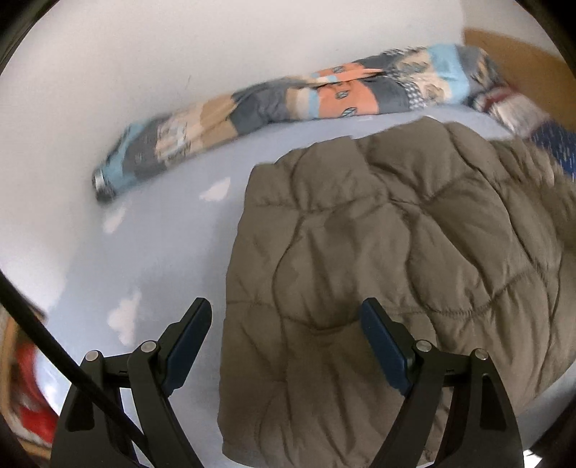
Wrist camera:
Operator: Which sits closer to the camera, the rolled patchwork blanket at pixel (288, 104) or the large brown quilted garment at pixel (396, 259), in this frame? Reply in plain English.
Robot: The large brown quilted garment is in front.
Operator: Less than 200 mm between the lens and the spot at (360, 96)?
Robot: no
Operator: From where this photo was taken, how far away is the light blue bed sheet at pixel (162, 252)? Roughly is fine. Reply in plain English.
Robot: About 352 mm.
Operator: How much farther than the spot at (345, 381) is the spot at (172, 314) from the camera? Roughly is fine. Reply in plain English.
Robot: 160 mm behind.
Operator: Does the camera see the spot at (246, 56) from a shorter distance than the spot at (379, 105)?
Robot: no
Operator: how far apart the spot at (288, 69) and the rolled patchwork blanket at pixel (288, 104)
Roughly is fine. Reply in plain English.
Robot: Around 506 mm, point to point.
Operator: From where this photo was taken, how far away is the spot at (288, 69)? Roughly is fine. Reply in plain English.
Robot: Looks like 836 mm.
